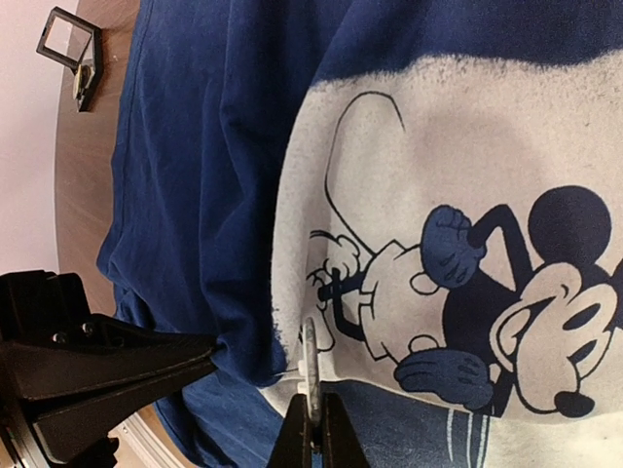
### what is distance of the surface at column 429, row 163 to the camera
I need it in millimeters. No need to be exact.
The camera is 94 mm from the surface at column 429, row 163.

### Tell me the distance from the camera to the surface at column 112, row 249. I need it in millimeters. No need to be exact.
It's 259 mm away.

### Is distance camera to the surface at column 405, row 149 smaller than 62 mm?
No

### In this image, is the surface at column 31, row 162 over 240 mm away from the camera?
Yes

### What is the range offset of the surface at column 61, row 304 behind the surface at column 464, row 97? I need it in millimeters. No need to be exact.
Roughly 36 mm.

